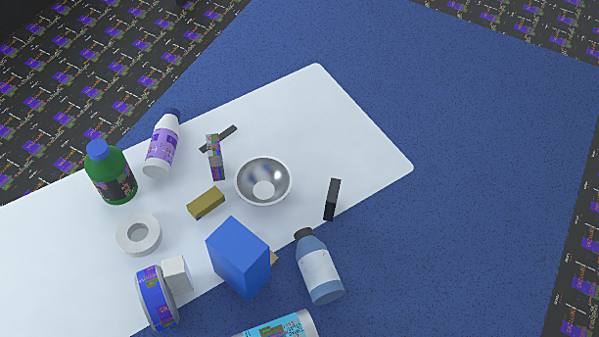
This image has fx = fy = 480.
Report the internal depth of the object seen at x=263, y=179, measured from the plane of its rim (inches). 1.3 inches.
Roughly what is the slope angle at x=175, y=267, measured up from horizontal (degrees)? 1°.
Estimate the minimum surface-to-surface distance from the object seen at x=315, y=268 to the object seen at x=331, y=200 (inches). 1.3 inches.
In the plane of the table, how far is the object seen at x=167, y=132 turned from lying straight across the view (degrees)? 86°.
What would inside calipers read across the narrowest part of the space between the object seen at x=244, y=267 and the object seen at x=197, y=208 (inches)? 3.1 inches.
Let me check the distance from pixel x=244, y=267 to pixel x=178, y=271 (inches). 3.8 inches.
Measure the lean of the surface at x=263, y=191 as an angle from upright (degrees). 90°.
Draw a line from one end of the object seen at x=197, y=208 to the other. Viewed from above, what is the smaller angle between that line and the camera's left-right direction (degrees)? 42°.
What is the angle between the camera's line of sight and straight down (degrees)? 33°.
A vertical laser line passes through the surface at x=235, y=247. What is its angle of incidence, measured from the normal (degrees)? 0°.
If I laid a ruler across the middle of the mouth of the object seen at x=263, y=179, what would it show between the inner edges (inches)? 3.3 inches.
